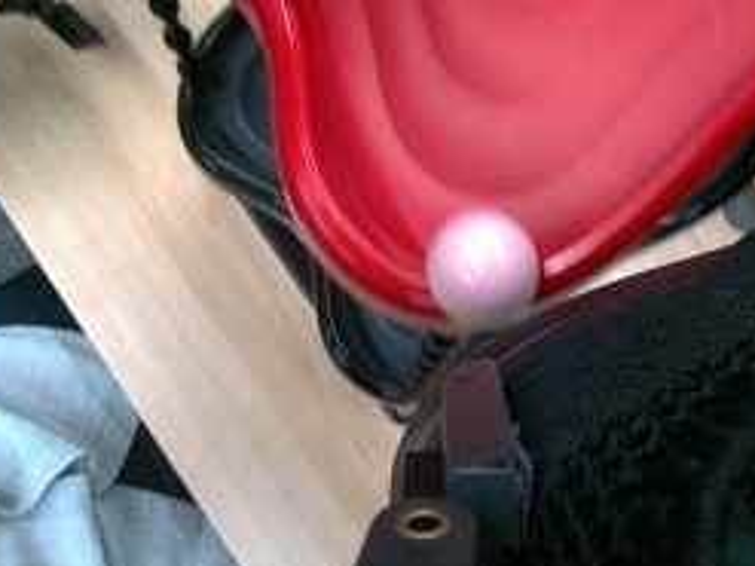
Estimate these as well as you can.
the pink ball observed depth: 19cm
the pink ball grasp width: 3cm
